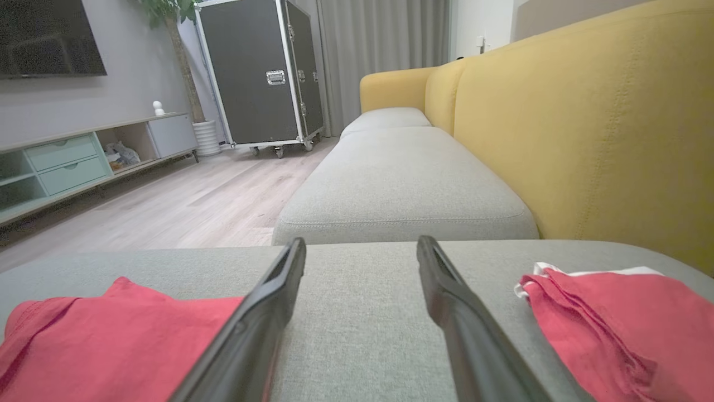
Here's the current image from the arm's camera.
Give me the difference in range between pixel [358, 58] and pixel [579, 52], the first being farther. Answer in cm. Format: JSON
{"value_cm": 268.4}
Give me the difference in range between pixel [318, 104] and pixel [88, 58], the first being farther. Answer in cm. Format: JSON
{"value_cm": 113.2}
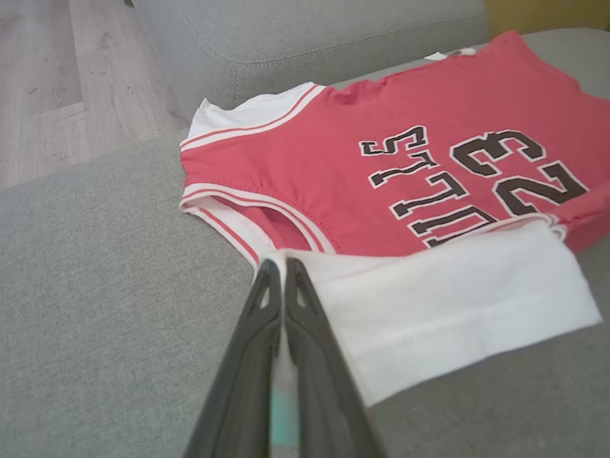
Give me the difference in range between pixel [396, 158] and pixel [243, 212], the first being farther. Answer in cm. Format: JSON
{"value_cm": 3.9}
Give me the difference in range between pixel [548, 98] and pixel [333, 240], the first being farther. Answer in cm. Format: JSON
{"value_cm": 12.1}
